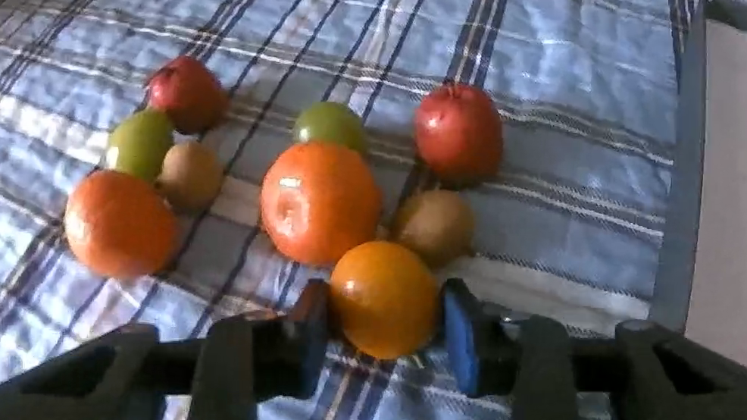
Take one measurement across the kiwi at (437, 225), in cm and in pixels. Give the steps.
True size ≈ 2.5 cm
Edge pixels: (407, 203), (470, 250)
Size in pixels = sqrt((470 - 407)^2 + (250 - 203)^2) = 79 px
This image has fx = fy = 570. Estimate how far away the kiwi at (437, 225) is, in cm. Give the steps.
Distance from the camera = focal length * true size / size in pixels = 570 * 2.5 / 79 = 18.0 cm
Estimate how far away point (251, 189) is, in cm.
20.5
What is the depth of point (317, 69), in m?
0.25
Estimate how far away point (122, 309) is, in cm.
16.8
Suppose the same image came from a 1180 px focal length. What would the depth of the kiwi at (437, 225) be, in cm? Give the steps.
Distance from the camera = focal length * true size / size in pixels = 1180 * 2.5 / 79 = 37.3 cm
